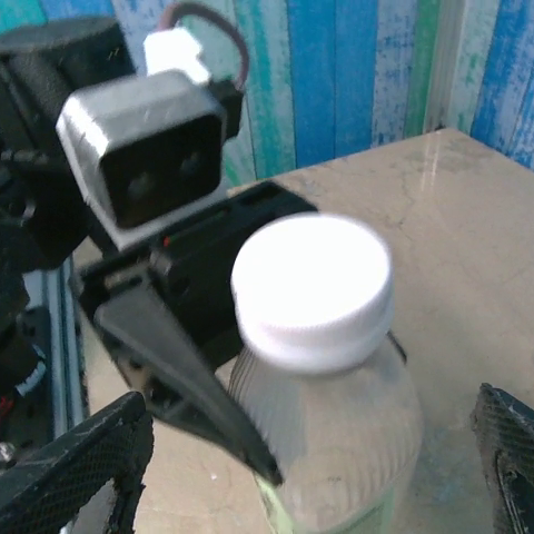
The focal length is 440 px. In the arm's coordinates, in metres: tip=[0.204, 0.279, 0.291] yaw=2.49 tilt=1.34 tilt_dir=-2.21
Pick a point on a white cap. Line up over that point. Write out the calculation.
White cap: at (312, 275)
Spot straight below the gripper: (318, 508)
Gap right in the image ≈ 0.000 m
Gap up in the image ≈ 0.024 m
Image right, in the arm's axes = (cos(yaw), sin(yaw)) = (cos(2.49), sin(2.49)) = (-0.795, 0.606)
Image up, in the arm's axes = (-sin(yaw), cos(yaw)) = (-0.606, -0.795)
Move = gap right * image right + gap up * image up = 0.000 * (-0.795, 0.606) + 0.024 * (-0.606, -0.795) = (-0.015, -0.019) m
New position = tip + move = (0.204, 0.279) + (-0.015, -0.019) = (0.189, 0.260) m
Distance to move = sqrt((-0.015)^2 + (-0.019)^2) = 0.024 m
Lined up already (within 0.02 m)? 0.024 >= 0.02, so no
